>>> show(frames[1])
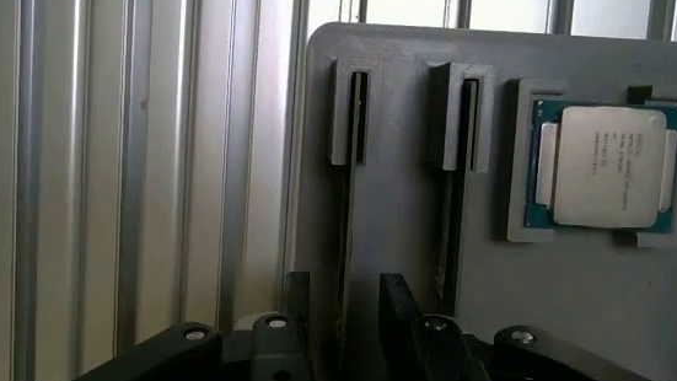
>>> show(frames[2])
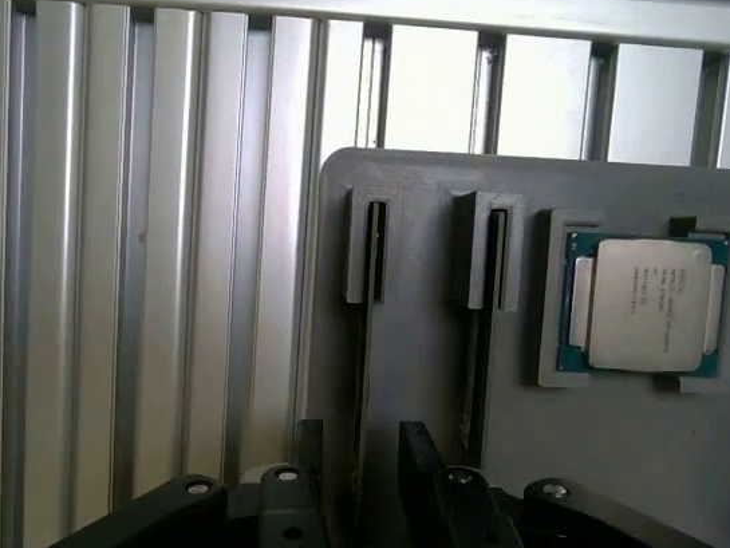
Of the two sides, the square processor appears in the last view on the right.
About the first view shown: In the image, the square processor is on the right.
